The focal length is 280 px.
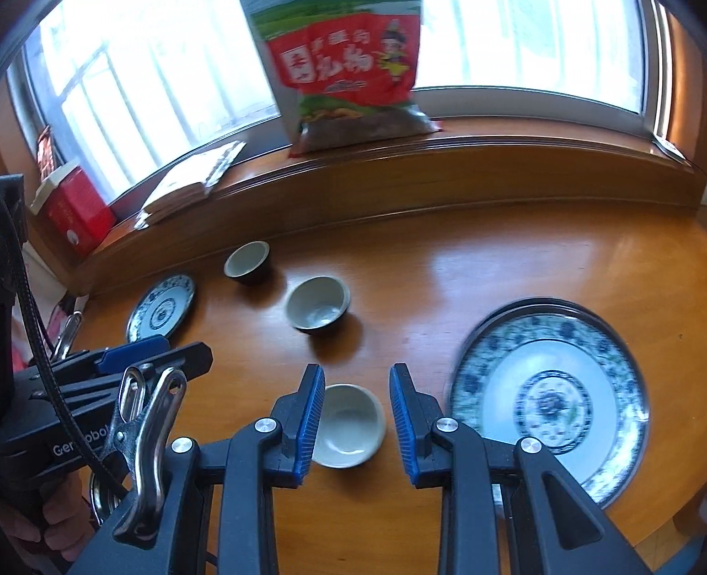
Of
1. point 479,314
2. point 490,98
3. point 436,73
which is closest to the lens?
point 479,314

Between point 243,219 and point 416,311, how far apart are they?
24.4 centimetres

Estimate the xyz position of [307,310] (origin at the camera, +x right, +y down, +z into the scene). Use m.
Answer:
(-0.041, 0.020, 0.250)

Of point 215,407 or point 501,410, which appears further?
point 215,407

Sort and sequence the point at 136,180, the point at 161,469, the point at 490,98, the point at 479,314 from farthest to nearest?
the point at 136,180 → the point at 490,98 → the point at 479,314 → the point at 161,469

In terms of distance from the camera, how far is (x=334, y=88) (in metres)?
0.235

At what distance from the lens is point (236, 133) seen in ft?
1.187

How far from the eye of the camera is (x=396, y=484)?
6.00 inches

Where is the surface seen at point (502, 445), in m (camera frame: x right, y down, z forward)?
(0.045, 0.047, 0.066)

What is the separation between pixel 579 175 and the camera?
0.836ft

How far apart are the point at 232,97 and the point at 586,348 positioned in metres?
0.612

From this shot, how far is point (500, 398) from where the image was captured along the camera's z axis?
0.163 meters

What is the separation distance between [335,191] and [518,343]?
0.244 metres

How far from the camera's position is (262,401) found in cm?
21.6

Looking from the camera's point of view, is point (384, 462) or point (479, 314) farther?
point (479, 314)

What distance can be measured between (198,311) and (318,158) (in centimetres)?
23.0

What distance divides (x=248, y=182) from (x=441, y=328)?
0.270 meters

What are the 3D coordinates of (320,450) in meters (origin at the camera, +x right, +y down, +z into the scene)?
(-0.022, 0.107, 0.164)

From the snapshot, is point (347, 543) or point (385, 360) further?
point (385, 360)

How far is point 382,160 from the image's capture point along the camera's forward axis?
27.9cm

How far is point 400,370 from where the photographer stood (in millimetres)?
107

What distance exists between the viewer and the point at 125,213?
441 millimetres

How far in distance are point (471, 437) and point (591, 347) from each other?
17.6 cm
